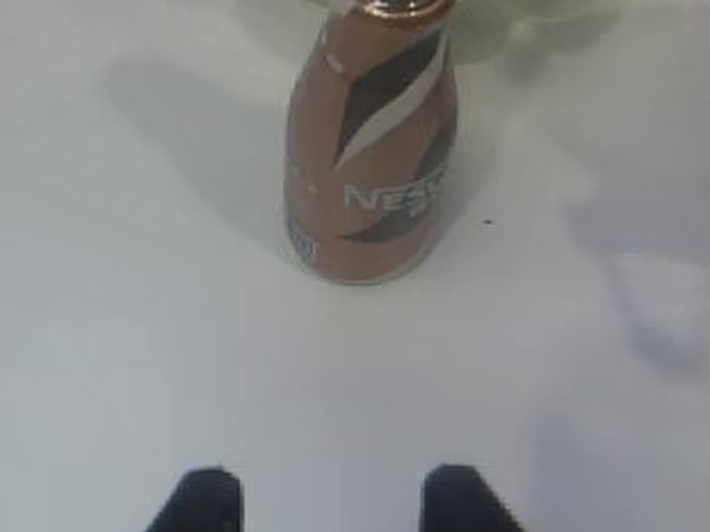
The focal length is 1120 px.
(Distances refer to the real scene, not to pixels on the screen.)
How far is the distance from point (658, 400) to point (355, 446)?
0.111m

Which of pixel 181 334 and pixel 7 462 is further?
pixel 181 334

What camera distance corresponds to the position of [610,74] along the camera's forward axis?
1.616 feet

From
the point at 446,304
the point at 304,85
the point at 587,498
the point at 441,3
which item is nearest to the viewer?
the point at 441,3

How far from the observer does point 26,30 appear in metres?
0.483

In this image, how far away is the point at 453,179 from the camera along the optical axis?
457mm

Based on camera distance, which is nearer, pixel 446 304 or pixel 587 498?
pixel 587 498

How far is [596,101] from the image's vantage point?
48.4 cm

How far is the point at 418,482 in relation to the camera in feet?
1.273

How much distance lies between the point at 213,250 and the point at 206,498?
0.326 meters

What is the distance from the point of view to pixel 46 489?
377 mm

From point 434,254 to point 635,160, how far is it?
9.8 centimetres

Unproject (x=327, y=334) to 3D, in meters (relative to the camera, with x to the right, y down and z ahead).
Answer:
(-0.010, 0.025, 0.415)

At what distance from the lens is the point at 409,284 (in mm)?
429

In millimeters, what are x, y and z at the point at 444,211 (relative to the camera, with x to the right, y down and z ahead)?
(35, -22, 448)

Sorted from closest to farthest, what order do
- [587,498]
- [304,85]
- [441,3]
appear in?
[441,3] < [304,85] < [587,498]

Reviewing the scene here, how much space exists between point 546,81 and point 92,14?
20.0cm

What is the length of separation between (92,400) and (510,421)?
0.487ft

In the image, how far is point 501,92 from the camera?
1.585 feet

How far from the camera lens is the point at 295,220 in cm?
41.0

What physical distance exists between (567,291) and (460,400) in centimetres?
6.4

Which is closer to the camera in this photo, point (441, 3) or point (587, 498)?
point (441, 3)

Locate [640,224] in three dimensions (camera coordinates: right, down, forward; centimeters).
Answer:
(11.3, -1.6, 45.1)
